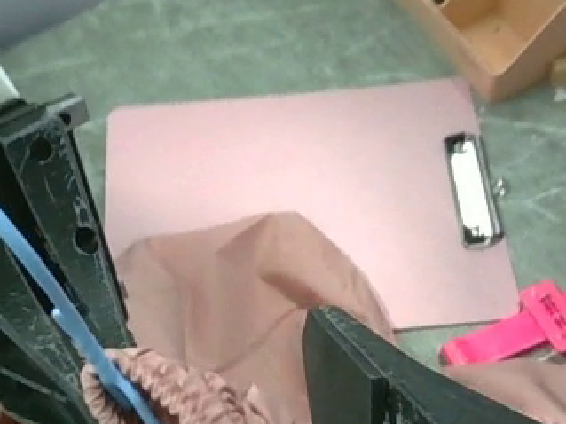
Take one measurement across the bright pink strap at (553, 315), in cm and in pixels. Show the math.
True span ≈ 4.8 cm
Endpoints: (546, 283), (561, 351)
Apparent span = √((561 - 546)² + (351 - 283)²) = 70 px
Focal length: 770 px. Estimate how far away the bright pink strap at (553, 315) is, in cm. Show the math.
Distance from the camera = focal length × true span / apparent span = 770 × 4.8 / 70 = 52.8 cm
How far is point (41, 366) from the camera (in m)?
0.242
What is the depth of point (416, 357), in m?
0.555
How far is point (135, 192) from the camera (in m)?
0.656
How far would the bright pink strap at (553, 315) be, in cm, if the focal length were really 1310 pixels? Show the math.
Distance from the camera = focal length × true span / apparent span = 1310 × 4.8 / 70 = 89.8 cm
